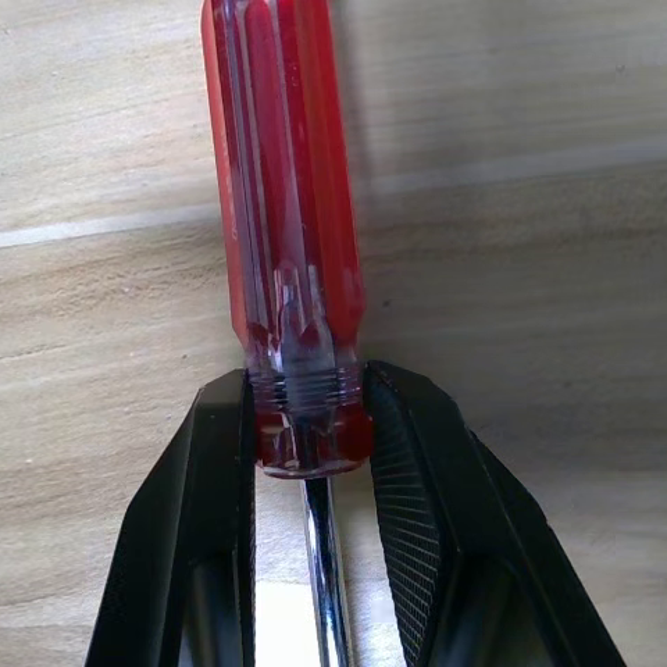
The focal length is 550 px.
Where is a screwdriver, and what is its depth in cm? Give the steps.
Pixel: (277, 121)
Edge pixels: (238, 336), (357, 324)
Span in the image = √((357 − 238)² + (336 − 324)²) = 120 px
Actual span ≈ 2.0 cm
Distance = focal length × actual span / span in the image = 550 × 2.0 / 120 = 9.2 cm
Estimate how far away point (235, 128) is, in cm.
8.9
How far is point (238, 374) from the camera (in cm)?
9.3
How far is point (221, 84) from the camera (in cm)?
9.0
